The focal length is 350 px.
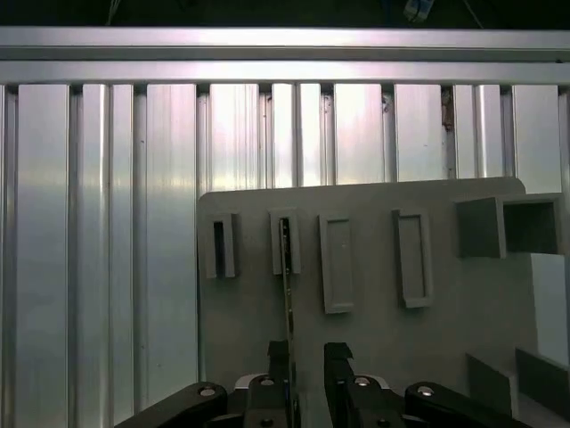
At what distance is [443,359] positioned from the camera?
8.45 inches

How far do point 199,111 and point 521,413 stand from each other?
0.259m

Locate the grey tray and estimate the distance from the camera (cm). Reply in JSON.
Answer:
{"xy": [374, 339], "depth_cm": 21.3}

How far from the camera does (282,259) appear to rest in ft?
0.645

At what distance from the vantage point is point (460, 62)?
23.1 centimetres

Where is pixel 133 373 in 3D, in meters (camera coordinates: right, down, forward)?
(-0.092, 0.094, 0.214)

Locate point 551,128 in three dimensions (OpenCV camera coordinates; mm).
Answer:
(178, -60, 232)

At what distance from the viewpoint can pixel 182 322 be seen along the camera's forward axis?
217 mm

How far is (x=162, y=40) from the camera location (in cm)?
22.3

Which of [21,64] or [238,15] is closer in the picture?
[21,64]

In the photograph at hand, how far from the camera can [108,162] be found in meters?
0.223

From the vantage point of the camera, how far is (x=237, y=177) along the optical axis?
0.222 meters

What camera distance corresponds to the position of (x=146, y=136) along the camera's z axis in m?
0.223

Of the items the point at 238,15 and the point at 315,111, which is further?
the point at 238,15

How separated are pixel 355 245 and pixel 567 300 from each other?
0.488ft

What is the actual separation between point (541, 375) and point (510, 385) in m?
0.038

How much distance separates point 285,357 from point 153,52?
0.201m

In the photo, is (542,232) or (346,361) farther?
(542,232)
